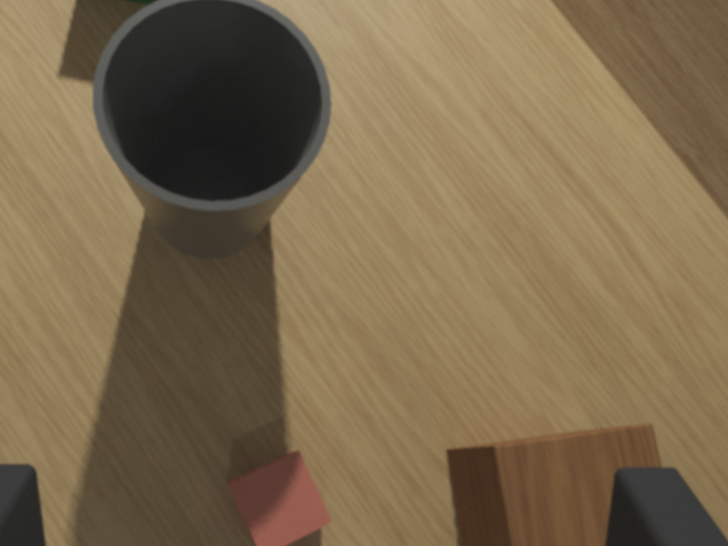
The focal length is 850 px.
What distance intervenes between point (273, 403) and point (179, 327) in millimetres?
50

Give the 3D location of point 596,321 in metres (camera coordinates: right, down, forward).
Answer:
(0.103, 0.022, 0.385)

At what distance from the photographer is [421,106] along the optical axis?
0.392 metres

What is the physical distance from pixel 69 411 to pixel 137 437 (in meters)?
0.029

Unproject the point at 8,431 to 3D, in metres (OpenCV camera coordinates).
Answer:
(-0.140, 0.063, 0.326)

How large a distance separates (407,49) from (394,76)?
1.5 centimetres

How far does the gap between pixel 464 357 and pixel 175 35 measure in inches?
7.12

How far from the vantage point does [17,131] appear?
35.3 centimetres

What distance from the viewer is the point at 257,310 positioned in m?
0.356

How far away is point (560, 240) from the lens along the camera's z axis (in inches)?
15.36

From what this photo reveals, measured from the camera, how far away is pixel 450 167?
38.8cm

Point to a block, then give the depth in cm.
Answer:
(279, 502), 31.3 cm

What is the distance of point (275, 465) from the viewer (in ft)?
1.035

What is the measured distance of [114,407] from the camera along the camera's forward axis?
0.336 metres

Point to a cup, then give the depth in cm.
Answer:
(211, 115), 33.8 cm

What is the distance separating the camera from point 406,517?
34.9cm
